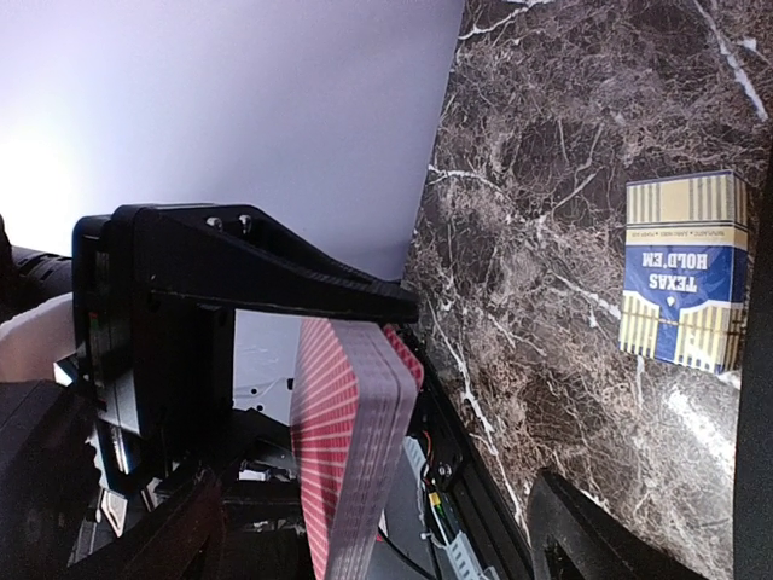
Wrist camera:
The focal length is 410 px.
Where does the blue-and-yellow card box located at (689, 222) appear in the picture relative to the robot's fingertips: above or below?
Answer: Above
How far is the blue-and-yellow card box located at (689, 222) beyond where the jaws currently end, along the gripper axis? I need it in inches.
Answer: 3.5 inches
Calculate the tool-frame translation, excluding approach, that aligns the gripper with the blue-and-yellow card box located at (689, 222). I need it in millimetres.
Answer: Right 145 millimetres and up 50 millimetres
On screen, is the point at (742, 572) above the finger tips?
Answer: No
